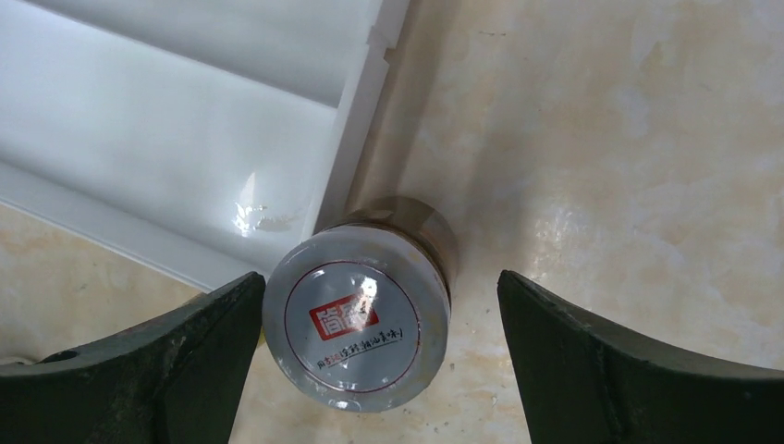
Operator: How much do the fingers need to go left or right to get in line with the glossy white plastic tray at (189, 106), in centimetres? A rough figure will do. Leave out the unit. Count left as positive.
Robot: 11
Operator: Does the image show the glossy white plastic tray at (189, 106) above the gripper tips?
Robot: yes
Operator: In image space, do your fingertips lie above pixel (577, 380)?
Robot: yes
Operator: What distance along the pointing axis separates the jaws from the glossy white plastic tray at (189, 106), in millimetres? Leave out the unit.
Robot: 116
